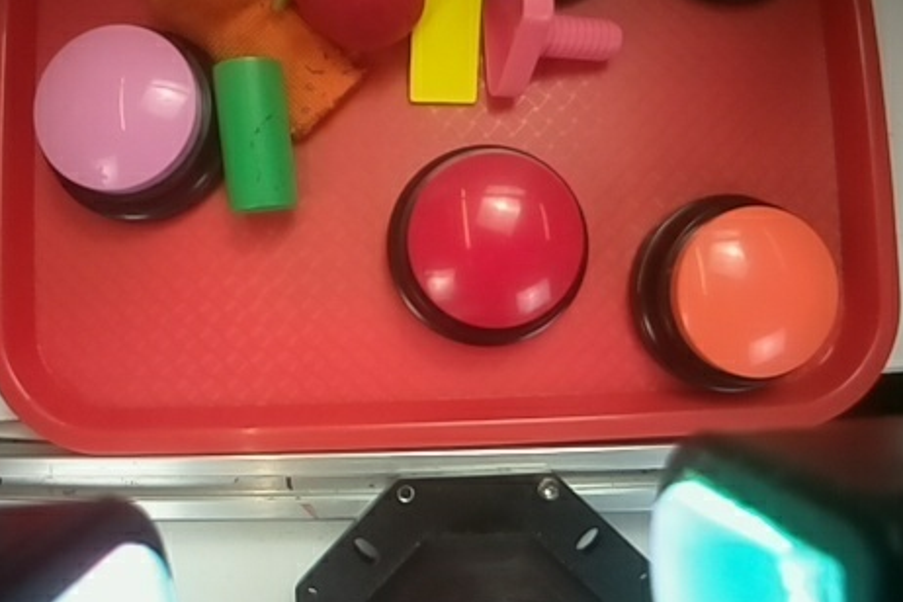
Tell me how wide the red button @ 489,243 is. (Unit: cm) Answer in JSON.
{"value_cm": 8.2}
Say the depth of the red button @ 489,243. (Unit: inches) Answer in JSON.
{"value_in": 10.2}
